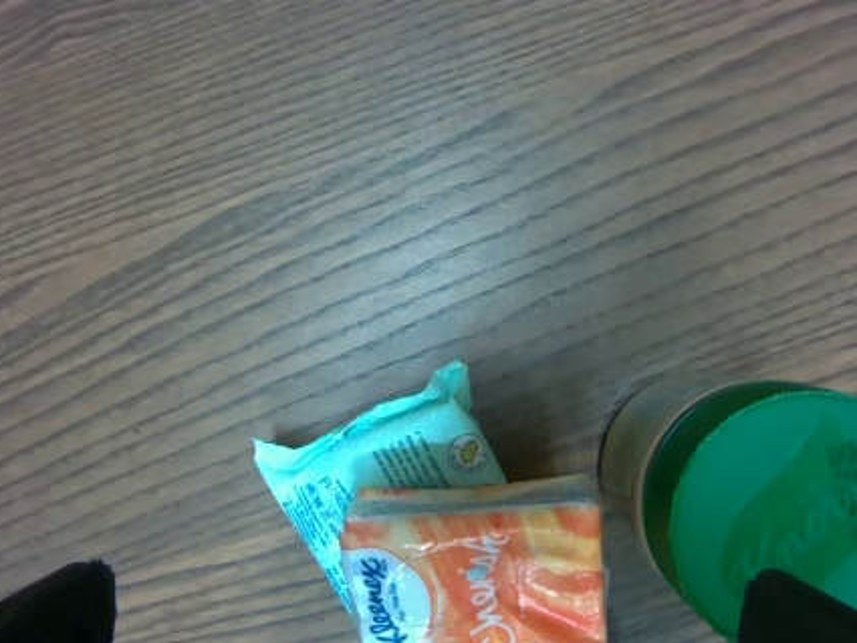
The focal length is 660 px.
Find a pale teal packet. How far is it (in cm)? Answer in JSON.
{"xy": [412, 444], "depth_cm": 20.7}
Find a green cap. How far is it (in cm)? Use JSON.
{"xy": [811, 492], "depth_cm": 14.9}
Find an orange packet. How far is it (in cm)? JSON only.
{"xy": [470, 561], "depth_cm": 17.5}
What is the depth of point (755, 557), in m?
0.151
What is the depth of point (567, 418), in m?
0.236
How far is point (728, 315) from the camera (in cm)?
23.2
